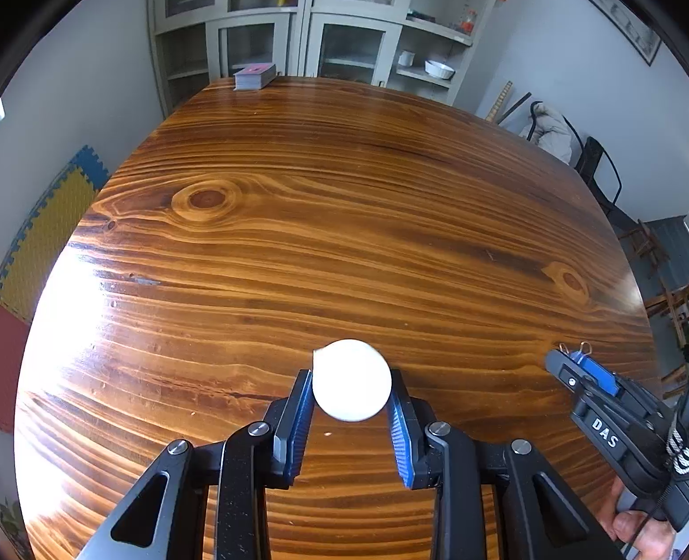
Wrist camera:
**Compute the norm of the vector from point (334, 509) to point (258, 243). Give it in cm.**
around 21.2 cm

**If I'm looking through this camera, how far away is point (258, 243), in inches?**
around 8.8 in

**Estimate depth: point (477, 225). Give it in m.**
around 0.279 m

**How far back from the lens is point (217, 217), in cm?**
around 23.0 cm

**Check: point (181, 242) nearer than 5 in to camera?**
no

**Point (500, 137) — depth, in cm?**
around 43.8 cm

